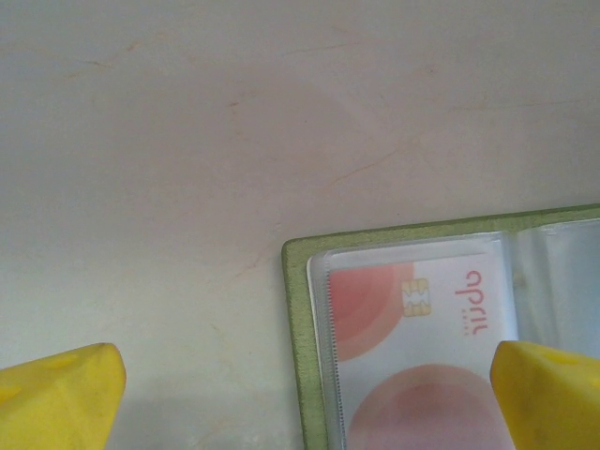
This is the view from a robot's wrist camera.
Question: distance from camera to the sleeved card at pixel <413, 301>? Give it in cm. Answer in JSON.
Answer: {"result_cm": 11.9}

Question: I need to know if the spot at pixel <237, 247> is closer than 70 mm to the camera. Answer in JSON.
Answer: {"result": false}

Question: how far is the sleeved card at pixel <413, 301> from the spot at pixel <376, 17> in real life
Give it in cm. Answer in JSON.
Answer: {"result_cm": 10.1}

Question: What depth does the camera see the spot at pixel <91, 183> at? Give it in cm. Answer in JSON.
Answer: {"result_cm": 12.9}

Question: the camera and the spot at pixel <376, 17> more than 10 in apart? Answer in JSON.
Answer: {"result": false}

